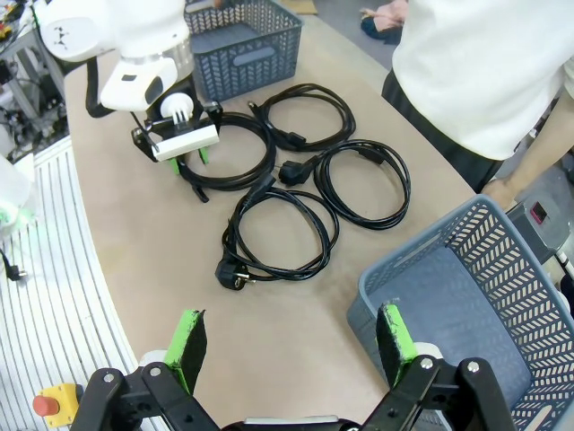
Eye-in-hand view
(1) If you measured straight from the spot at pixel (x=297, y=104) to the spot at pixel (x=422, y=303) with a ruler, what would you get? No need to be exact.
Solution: Just about 417 mm.
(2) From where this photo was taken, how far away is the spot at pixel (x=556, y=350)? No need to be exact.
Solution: 307 mm or so.
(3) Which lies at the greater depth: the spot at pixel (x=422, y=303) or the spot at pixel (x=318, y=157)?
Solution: The spot at pixel (x=318, y=157) is further away.
